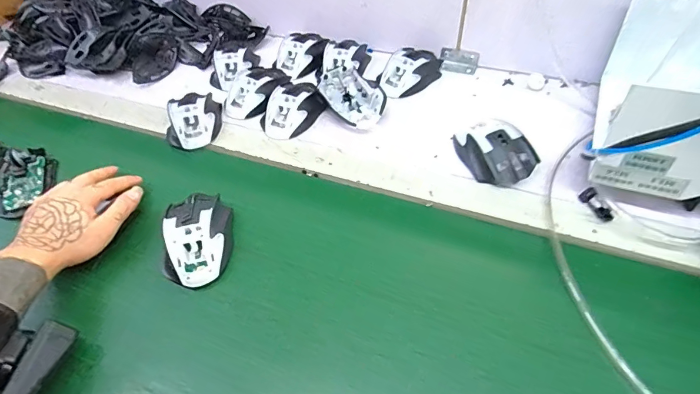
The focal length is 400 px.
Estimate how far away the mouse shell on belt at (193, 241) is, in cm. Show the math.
Edges: (196, 192), (196, 289)
Physical span ≈ 10.7 cm
Apparent span = 289 − 192 = 97 px
Distance from the camera = focal length × physical span / apparent span = 400 × 10.7 / 97 = 44.1 cm
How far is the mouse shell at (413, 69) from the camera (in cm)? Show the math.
Edges: (378, 76), (441, 76)
Physical span ≈ 9.5 cm
Apparent span = 441 − 378 = 63 px
Distance from the camera = focal length × physical span / apparent span = 400 × 9.5 / 63 = 60.3 cm
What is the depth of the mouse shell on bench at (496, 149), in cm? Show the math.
Edges: (474, 123), (518, 182)
Physical span ≈ 8.9 cm
Apparent span = √((518 − 474)² + (182 − 123)²) = 74 px
Distance from the camera = focal length × physical span / apparent span = 400 × 8.9 / 74 = 48.1 cm
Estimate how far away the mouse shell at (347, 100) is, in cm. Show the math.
Edges: (323, 73), (378, 121)
Physical span ≈ 10.5 cm
Apparent span = √((378 − 323)² + (121 − 73)²) = 73 px
Distance from the camera = focal length × physical span / apparent span = 400 × 10.5 / 73 = 57.5 cm
